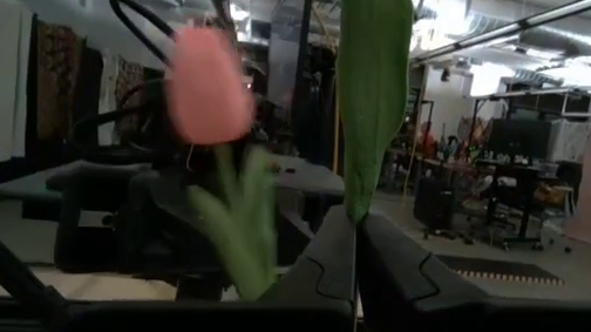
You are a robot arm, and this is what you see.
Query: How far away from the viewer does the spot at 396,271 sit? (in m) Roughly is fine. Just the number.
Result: 0.07
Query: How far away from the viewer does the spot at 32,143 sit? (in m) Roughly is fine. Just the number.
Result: 3.81
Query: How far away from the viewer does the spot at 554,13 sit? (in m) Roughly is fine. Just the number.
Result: 3.17
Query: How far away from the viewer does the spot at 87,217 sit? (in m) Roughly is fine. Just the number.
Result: 0.23
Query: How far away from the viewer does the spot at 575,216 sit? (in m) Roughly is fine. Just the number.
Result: 4.31
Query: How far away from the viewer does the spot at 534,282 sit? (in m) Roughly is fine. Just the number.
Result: 3.12
